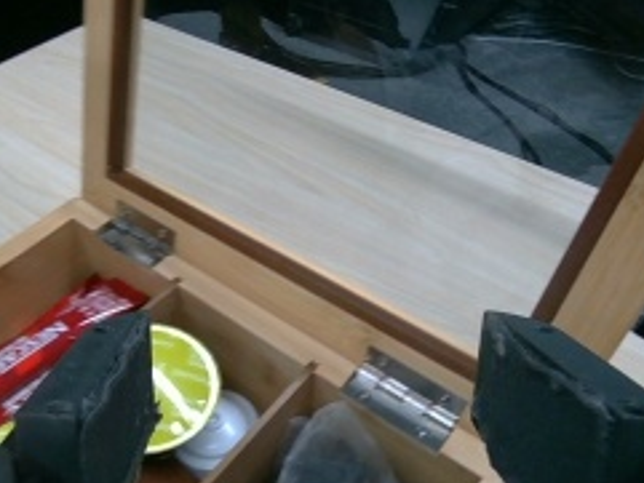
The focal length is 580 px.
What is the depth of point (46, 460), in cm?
6.9
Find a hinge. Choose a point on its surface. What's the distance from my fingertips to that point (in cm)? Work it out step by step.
Where the fingertips would meet: at (309, 345), depth ≈ 11.2 cm
Hinge: at (396, 393), depth ≈ 20.3 cm
Ahead = object depth - fingertip depth = 20.3 - 11.2 = 9.1 cm
Right of the fingertips ≈ 3.8 cm
Down from the fingertips ≈ 2.2 cm
Distance = sqrt(ahead^2 + right^2 + down^2) = sqrt(9.1^2 + 3.8^2 + 2.2^2) = 10.1 cm
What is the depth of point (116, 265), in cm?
27.0
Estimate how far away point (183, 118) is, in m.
0.240
